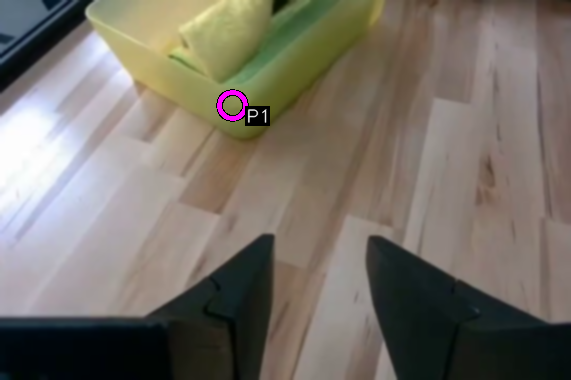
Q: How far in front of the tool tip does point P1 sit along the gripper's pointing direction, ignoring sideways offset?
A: 16 cm
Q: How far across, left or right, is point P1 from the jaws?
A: left: 6 cm
